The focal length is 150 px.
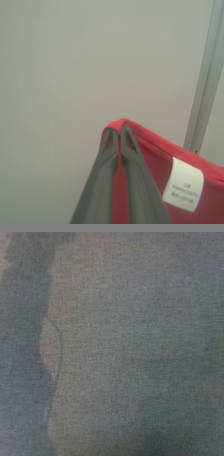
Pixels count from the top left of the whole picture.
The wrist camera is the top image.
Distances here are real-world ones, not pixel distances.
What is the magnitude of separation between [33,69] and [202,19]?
372mm

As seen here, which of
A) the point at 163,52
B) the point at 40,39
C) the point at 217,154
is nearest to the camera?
the point at 40,39

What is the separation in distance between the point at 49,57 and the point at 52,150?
194 mm

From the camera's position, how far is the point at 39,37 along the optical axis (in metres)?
0.275

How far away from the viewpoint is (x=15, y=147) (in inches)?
12.92

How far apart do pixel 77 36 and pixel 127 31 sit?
0.322 ft

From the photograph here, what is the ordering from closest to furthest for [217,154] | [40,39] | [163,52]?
[40,39], [163,52], [217,154]

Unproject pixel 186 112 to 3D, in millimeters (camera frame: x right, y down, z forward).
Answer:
(197, 2, 399)

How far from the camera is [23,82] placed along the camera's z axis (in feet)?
0.965

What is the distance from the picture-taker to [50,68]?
11.67 inches

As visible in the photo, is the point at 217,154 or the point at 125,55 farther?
the point at 217,154

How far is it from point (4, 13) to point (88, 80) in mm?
175

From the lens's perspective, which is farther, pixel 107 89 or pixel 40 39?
pixel 107 89

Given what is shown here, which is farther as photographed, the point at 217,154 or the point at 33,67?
the point at 217,154

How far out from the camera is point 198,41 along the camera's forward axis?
34.1 cm

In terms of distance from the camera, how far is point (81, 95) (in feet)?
1.069

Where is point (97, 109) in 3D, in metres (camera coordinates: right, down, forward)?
(-0.032, -0.006, 0.342)

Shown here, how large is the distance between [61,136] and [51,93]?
94mm

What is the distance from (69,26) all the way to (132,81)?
6.41 inches

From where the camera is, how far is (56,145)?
1.135ft

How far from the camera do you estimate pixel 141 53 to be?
0.323m

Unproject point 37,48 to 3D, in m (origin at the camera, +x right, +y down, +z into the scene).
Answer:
(-0.134, -0.115, 0.281)

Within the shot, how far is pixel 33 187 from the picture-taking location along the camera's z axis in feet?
1.192
